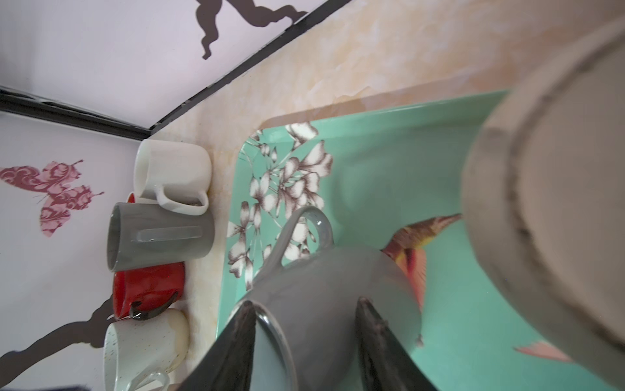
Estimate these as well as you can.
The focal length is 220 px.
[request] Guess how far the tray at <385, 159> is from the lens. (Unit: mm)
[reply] About 172 mm.
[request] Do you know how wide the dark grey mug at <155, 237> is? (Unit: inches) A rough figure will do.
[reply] About 3 in.
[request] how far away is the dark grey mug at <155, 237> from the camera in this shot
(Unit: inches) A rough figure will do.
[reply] About 10 in.
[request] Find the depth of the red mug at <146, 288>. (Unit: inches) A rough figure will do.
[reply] About 13 in.
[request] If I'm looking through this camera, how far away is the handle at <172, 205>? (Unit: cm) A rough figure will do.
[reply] About 29 cm.
